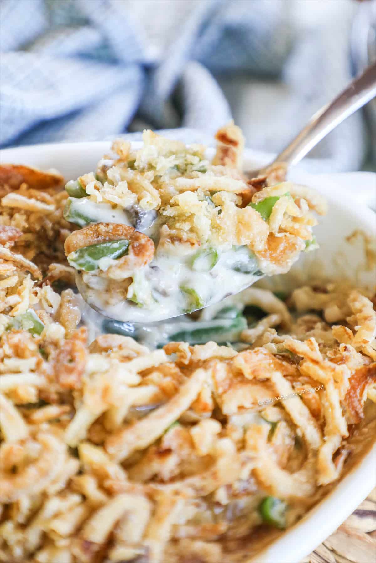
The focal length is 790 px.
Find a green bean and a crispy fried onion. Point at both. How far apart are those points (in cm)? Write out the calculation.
Green bean: pixel (211, 331), depth ≈ 28.8 cm
Crispy fried onion: pixel (328, 401), depth ≈ 22.6 cm
Gap in the image plane ≈ 3.6 cm
Depth gap = 28.8 - 22.6 = 6.2 cm
Straight-line distance = sqrt(gap in the image plane^2 + depth gap^2) = sqrt(3.6^2 + 6.2^2) = 7.2 cm
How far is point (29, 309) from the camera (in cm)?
25.5
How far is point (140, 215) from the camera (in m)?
0.258
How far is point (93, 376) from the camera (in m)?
0.220
